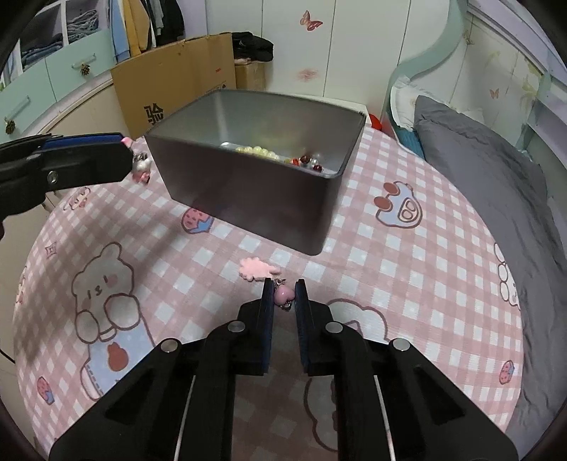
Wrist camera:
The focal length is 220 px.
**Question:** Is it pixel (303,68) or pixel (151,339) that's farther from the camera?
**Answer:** Pixel (303,68)

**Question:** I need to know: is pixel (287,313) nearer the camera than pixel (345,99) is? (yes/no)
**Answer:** Yes

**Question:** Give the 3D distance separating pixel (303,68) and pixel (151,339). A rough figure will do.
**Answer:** Approx. 137 cm

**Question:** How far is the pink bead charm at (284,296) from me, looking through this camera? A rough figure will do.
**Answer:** Approx. 12 cm

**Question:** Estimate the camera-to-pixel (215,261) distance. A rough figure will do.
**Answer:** Approx. 14 cm

